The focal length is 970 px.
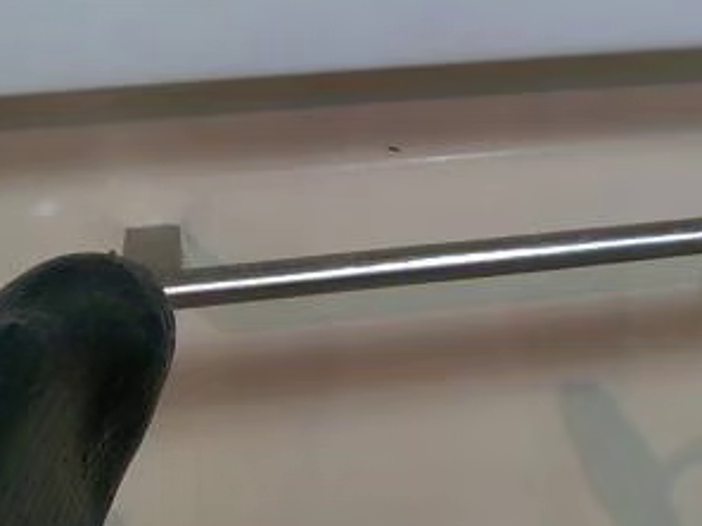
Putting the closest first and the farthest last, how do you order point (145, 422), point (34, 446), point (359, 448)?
1. point (34, 446)
2. point (145, 422)
3. point (359, 448)

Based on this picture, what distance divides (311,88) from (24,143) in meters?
0.071

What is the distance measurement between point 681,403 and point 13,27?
0.243m

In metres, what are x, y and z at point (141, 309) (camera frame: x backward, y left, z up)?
(-0.093, 0.020, -0.004)

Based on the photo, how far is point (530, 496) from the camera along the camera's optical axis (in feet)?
1.129

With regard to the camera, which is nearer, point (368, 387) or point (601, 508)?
point (368, 387)

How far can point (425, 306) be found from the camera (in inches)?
11.18

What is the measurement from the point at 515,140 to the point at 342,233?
5.3 cm

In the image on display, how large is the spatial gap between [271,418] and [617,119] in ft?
0.454

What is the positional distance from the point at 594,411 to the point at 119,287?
258 mm

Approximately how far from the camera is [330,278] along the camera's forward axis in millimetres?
247

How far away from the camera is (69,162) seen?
0.241 metres

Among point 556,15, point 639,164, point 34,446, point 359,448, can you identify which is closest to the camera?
point 34,446

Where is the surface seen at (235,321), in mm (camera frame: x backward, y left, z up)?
(-277, 33, -17)

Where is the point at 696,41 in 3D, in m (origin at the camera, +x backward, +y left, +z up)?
(-0.229, -0.084, 0.054)

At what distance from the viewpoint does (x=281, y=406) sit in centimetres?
30.0

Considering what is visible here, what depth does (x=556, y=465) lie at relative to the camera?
33.7 centimetres

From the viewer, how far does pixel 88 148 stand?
0.785 ft

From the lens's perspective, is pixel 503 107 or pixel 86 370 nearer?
pixel 86 370

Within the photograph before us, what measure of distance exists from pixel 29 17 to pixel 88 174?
0.157 feet

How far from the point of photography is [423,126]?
0.247m

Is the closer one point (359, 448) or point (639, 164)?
point (639, 164)

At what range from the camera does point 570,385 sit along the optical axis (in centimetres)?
31.4
